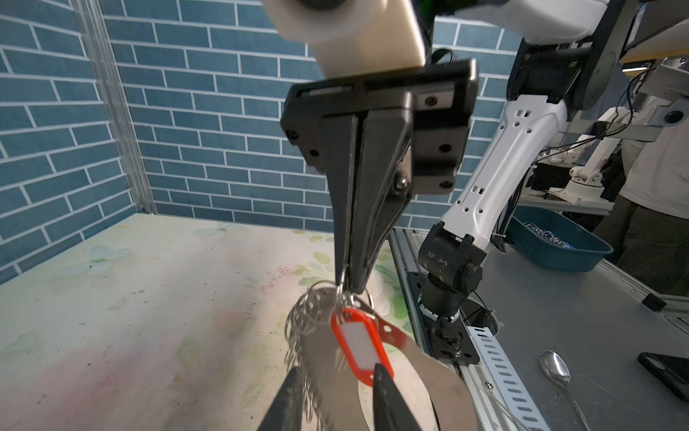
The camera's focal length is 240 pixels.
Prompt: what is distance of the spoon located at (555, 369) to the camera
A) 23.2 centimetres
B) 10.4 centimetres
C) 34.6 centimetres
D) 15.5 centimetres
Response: C

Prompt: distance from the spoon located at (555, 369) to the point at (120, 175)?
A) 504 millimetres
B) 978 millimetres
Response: B

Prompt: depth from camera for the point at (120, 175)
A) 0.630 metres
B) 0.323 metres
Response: A

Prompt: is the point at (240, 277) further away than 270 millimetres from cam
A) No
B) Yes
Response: B

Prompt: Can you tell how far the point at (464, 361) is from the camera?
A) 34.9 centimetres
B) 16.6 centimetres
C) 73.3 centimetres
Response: A

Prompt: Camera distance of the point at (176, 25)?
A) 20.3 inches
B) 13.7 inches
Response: A

